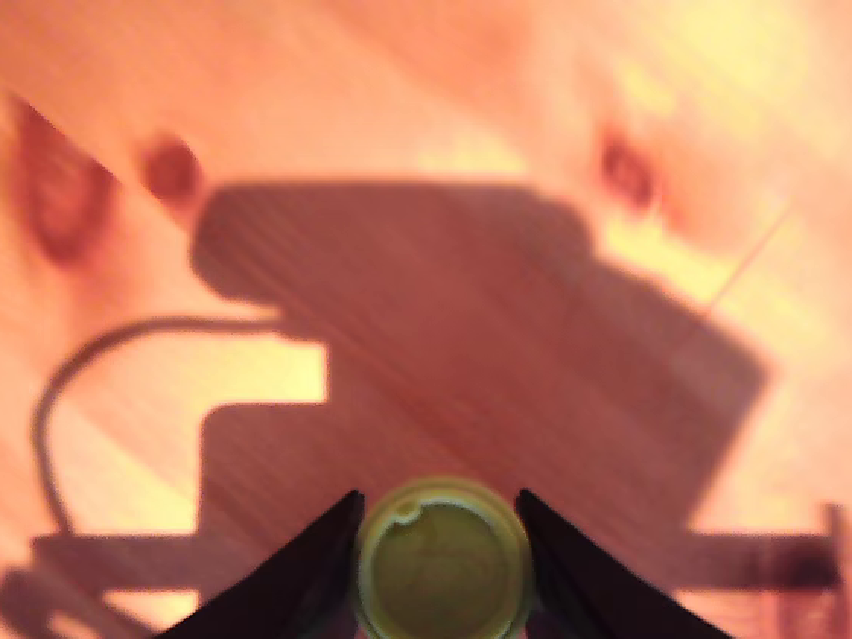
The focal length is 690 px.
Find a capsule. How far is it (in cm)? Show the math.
Pixel: (437, 575)
Edge pixels: (355, 577), (533, 577)
Size in pixels = 533 - 355 = 178 px
Actual size ≈ 2.9 cm
Depth = focal length · actual size / size in pixels = 690 · 2.9 / 178 = 11.2 cm
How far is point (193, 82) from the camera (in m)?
0.162
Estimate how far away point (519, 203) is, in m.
0.161
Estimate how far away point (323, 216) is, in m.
0.161
